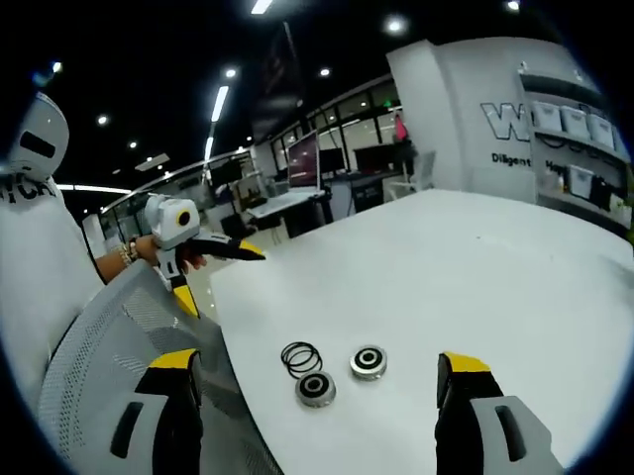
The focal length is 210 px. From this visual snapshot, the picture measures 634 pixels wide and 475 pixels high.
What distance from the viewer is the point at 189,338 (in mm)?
267

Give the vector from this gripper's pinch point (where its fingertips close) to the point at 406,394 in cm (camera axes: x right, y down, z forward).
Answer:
(8.7, 8.9, 4.2)

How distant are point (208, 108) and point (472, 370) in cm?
405.6

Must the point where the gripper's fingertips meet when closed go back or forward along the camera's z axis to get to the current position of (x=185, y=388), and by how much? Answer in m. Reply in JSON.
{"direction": "back", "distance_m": 0.064}

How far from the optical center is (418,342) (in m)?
0.228

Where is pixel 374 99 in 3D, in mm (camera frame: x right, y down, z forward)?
(965, -2659, 2897)

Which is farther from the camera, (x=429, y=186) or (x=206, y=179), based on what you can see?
(x=206, y=179)

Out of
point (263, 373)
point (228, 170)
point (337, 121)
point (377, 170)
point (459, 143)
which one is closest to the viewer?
point (263, 373)

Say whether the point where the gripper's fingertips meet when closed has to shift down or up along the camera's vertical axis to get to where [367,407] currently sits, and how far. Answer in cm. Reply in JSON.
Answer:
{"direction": "down", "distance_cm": 9.9}

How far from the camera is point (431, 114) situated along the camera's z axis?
170.3 cm

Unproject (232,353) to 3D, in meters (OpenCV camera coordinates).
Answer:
(-0.132, 0.156, 0.268)

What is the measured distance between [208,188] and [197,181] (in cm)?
37.3

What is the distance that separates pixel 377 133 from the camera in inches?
126.23

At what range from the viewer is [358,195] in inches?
88.44

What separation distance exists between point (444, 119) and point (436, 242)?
2.076m

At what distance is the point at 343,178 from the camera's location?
2355mm

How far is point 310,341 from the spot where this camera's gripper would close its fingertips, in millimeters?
162

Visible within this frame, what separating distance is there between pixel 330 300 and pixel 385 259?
167mm

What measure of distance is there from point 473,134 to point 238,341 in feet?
8.216

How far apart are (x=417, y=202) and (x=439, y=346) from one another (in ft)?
2.508

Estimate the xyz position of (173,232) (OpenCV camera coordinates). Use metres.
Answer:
(-0.215, -0.027, 0.253)

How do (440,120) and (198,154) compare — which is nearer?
(440,120)

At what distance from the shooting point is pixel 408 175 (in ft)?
7.499

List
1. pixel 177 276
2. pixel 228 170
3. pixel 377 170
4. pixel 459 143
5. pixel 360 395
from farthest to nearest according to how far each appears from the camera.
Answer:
pixel 228 170
pixel 377 170
pixel 459 143
pixel 177 276
pixel 360 395

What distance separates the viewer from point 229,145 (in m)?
4.541

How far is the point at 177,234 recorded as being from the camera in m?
0.258

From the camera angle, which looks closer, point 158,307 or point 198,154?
point 158,307
